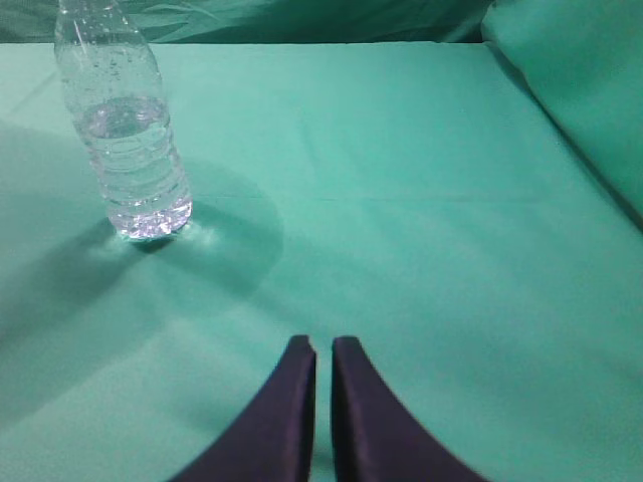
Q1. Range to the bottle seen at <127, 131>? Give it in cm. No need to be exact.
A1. around 28 cm

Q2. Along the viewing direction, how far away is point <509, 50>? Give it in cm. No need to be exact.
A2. around 54 cm

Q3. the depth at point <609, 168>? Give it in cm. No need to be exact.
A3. around 37 cm

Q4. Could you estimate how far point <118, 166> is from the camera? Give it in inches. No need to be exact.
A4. around 12 in

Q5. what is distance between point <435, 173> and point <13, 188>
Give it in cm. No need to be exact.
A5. around 35 cm

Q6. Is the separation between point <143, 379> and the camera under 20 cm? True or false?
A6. false

